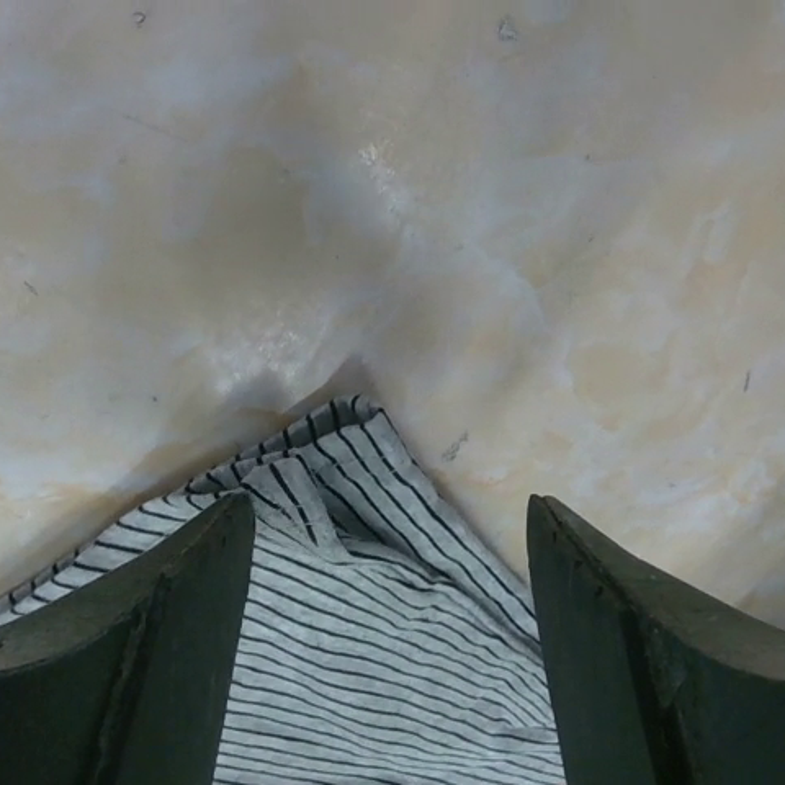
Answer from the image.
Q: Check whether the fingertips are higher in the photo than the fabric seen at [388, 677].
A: yes
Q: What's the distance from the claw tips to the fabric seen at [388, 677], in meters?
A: 0.115
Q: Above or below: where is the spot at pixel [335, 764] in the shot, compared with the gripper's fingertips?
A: below
